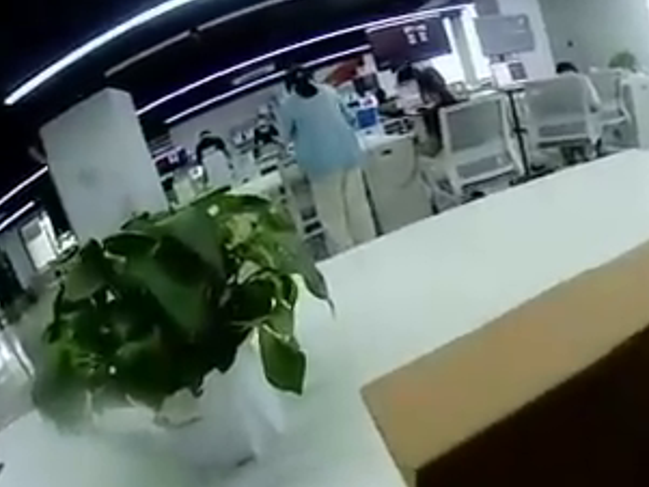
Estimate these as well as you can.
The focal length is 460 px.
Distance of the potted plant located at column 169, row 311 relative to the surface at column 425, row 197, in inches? 114.8in
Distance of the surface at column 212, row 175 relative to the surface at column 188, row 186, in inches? 13.9in
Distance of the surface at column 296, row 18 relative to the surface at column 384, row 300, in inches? 221.1in
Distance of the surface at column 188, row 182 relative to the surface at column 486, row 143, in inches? 153.0in
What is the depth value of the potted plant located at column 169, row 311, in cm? 35.7cm
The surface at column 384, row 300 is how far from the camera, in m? 0.740m
